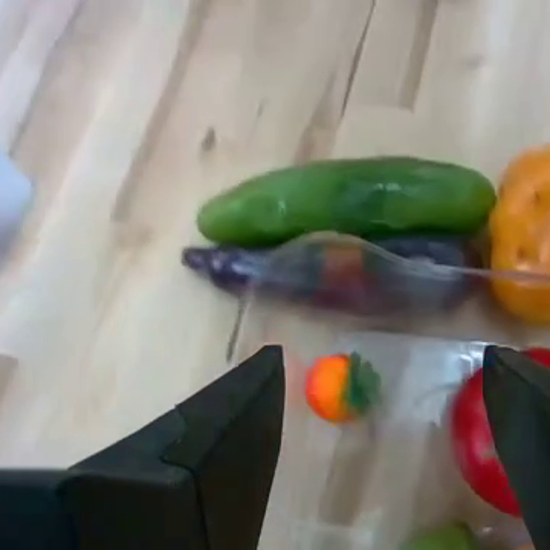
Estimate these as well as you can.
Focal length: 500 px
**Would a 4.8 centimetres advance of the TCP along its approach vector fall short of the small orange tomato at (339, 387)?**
yes

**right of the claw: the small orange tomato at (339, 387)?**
no

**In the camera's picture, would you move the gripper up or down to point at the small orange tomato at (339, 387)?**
down

